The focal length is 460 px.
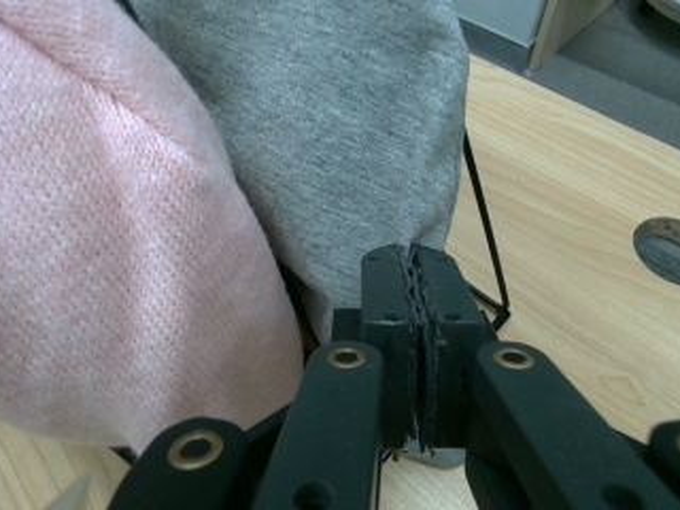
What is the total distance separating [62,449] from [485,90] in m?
0.34

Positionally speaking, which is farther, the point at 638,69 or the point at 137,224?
the point at 638,69

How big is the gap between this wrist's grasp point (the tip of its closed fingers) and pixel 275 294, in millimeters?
31

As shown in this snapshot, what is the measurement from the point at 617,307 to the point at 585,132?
139 millimetres

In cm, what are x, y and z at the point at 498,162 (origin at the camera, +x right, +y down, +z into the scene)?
(10.5, -6.1, 30.0)

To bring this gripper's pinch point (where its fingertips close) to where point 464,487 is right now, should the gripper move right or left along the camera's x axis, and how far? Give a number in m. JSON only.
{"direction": "right", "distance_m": 0.038}

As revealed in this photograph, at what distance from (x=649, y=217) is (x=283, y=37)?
25.0 cm

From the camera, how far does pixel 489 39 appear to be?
1.35 m

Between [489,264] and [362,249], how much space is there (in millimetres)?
145

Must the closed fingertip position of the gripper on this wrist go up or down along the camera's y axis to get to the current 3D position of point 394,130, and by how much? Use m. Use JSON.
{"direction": "up", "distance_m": 0.040}

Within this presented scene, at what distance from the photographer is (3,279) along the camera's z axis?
0.270 feet

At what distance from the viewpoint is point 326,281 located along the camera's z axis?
0.14 metres

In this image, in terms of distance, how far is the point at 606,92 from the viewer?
4.075 feet

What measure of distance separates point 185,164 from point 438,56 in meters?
0.07

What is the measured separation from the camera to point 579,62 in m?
1.33

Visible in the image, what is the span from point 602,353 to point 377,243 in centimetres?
15.8

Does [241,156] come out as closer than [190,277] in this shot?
No

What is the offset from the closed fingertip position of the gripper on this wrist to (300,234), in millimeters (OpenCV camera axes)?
(-26, -12, 21)

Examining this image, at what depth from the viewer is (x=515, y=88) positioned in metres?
0.34

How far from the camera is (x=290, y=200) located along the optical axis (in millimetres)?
130

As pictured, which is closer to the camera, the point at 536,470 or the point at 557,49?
the point at 536,470

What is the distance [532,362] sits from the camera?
67 mm

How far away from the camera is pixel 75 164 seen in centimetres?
8.2

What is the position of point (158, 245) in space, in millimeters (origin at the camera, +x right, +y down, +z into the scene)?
(-34, -2, 89)

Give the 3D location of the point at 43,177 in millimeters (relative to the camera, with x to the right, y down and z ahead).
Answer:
(-50, -13, 80)

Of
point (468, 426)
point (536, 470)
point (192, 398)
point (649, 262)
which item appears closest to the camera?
point (536, 470)

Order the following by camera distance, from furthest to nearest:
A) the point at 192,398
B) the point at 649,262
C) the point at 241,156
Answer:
the point at 649,262 > the point at 241,156 > the point at 192,398
